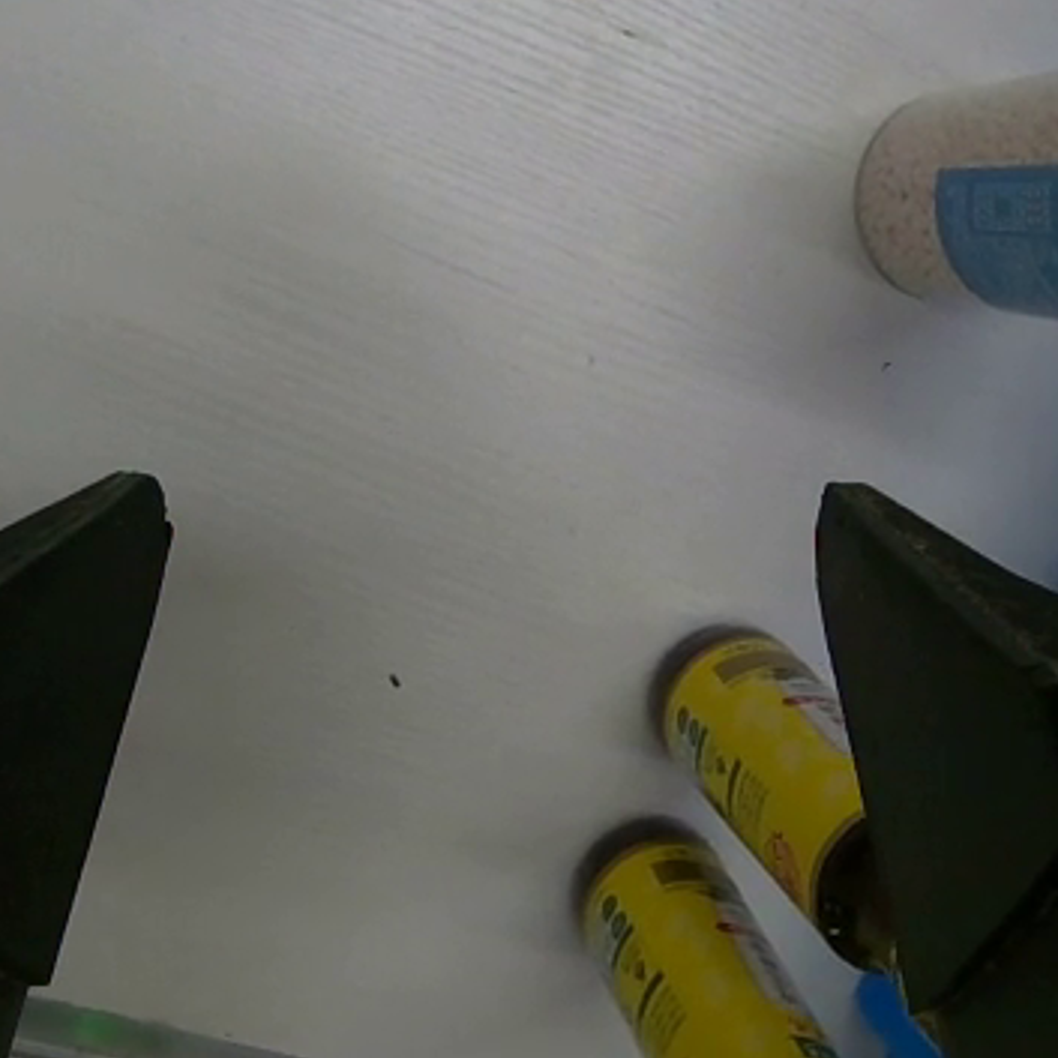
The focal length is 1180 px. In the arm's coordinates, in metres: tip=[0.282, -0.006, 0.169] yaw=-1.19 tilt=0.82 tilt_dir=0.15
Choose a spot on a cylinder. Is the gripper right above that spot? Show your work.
Cylinder: at (705, 993)
Going straight down, the gripper lands at: (364, 382)
Offset right in the image ≈ 0.068 m
Offset up in the image ≈ -0.135 m
Image right, in the arm's axes = (cos(yaw), sin(yaw)) = (cos(-1.19), sin(-1.19)) = (0.372, -0.928)
Image up, in the arm's axes = (-sin(yaw), cos(yaw)) = (0.928, 0.372)
Move = offset right * image right + offset up * image up = 0.068 * (0.372, -0.928) + (-0.135) * (0.928, 0.372) = (-0.100, -0.113) m
Target = tip + move = (0.282, -0.006) + (-0.100, -0.113) = (0.182, -0.119) m
Length of the move = sqrt((-0.100)^2 + (-0.113)^2) = 0.151 m
Lined up (within 0.02 m)? 0.151 >= 0.02, so no
